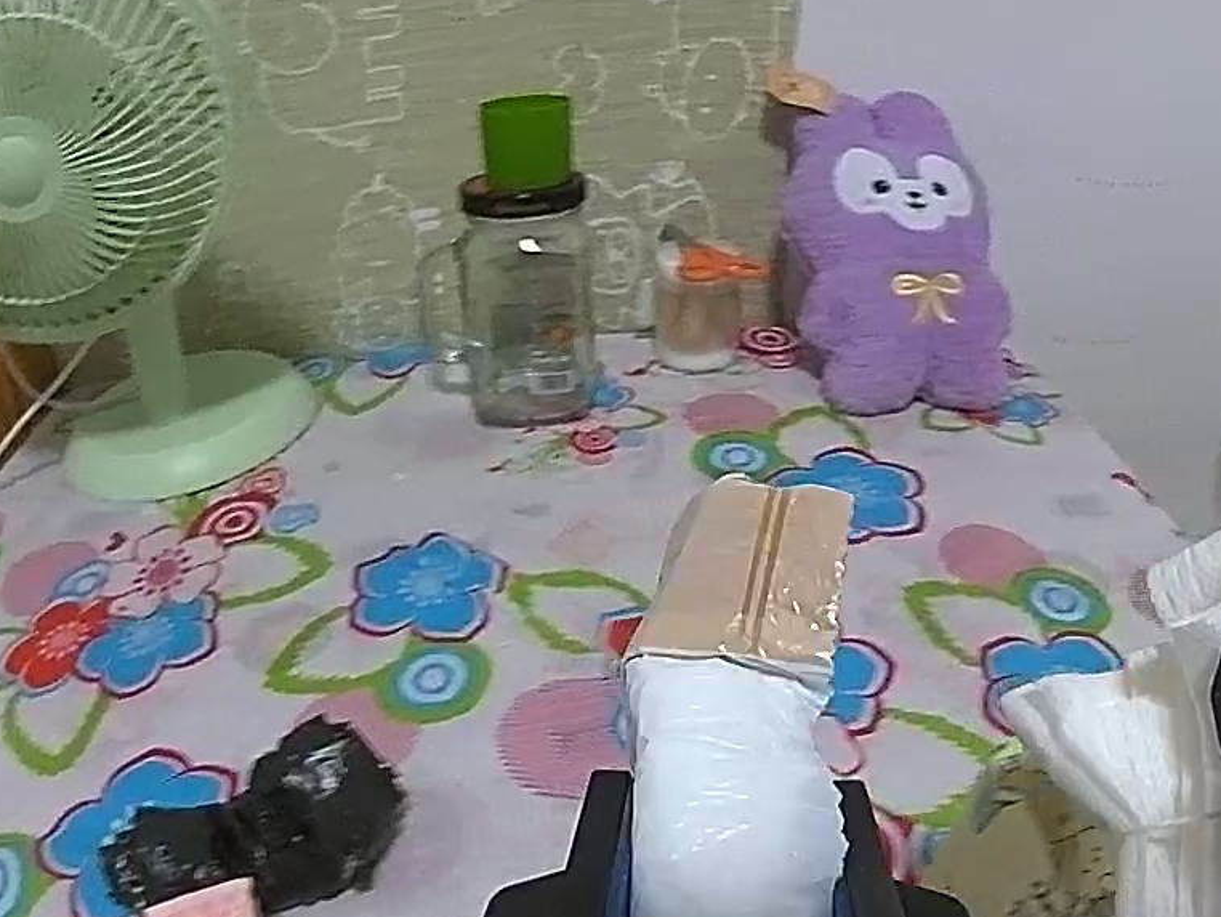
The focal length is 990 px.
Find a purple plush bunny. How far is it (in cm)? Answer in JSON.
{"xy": [901, 263], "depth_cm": 56.3}
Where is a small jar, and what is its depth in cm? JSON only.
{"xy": [701, 303], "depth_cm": 60.3}
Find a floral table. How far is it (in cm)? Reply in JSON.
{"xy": [452, 696], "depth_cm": 38.0}
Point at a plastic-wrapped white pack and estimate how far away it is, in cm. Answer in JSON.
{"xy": [728, 872], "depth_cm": 9.7}
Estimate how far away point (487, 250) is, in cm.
50.8
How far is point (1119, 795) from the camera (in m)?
0.129
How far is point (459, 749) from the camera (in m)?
0.357
